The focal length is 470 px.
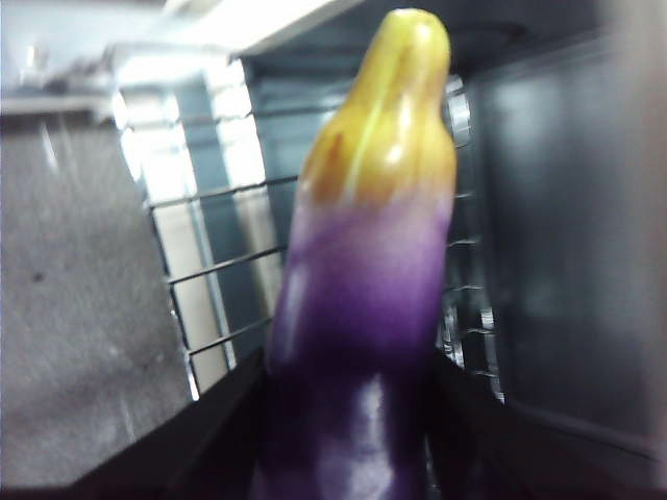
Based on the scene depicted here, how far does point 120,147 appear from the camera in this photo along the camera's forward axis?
0.20 metres

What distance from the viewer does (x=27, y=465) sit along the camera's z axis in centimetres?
17.6

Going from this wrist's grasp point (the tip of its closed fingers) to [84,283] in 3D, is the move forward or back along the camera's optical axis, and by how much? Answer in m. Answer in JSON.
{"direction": "forward", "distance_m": 0.066}

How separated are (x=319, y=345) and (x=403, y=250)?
0.96 inches

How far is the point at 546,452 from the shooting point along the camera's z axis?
73 millimetres

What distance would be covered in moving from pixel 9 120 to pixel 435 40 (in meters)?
0.16

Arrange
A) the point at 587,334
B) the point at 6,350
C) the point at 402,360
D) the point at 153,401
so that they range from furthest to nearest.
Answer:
the point at 587,334
the point at 153,401
the point at 6,350
the point at 402,360

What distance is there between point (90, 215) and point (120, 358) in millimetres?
61

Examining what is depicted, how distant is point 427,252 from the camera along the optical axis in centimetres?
9.3

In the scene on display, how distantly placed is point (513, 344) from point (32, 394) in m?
0.28

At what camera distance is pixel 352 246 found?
0.09 metres

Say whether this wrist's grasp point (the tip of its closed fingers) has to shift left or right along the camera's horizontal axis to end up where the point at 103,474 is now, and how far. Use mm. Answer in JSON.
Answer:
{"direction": "left", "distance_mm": 36}

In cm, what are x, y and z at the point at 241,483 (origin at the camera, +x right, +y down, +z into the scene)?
(-2.0, 4.7, 9.4)

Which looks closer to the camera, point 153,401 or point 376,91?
point 376,91

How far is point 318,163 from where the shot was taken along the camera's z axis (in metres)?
0.09

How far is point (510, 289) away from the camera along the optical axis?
0.32 meters

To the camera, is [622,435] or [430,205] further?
[622,435]

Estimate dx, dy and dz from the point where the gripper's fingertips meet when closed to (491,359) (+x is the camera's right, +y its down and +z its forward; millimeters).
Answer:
(107, 51, 216)

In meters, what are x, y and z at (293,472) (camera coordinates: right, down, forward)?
(-0.009, 0.043, 0.092)

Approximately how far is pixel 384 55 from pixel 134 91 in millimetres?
123

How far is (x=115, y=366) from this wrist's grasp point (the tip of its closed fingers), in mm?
123

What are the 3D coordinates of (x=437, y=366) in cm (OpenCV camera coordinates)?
(2.1, 2.6, 10.6)

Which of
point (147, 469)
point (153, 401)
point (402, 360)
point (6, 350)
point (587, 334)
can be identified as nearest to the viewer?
point (147, 469)

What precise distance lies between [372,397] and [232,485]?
31mm

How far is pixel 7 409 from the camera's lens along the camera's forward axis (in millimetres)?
172

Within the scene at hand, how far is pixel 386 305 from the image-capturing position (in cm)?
9.0
